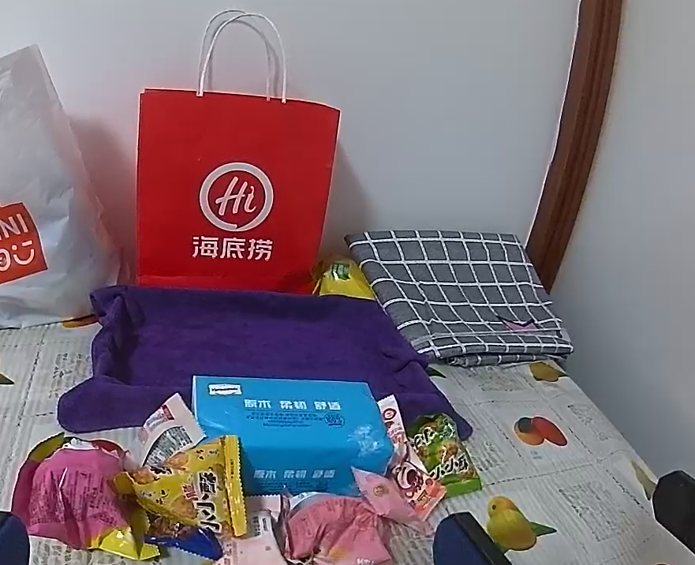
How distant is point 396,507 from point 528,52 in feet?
2.386

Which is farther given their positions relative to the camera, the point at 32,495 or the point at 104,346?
the point at 104,346

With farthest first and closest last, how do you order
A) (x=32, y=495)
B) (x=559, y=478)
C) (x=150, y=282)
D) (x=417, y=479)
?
1. (x=150, y=282)
2. (x=559, y=478)
3. (x=417, y=479)
4. (x=32, y=495)

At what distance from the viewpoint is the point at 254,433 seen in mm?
330

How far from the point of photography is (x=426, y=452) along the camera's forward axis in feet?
1.311

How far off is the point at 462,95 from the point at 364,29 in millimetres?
186

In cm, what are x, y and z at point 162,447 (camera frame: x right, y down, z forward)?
(-13.4, 12.0, 32.2)

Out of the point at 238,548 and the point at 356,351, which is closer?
the point at 238,548

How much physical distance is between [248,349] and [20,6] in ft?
1.708

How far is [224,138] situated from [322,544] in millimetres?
415

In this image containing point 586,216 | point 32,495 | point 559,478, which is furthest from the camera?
point 586,216

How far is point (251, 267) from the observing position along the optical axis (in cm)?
58.4

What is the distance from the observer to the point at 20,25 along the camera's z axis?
0.441 metres

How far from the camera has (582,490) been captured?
0.442 meters

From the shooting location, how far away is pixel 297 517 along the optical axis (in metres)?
0.292

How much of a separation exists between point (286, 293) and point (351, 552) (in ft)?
1.209

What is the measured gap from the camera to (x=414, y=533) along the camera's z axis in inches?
13.79

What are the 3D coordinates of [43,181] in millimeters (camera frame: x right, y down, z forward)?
(-293, -116, 411)

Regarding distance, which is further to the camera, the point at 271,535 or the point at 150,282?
the point at 150,282

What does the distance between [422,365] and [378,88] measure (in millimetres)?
389

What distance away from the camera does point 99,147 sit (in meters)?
0.550

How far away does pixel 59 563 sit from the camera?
0.783 ft

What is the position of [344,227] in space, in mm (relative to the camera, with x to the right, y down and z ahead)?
(-3, -83, 735)
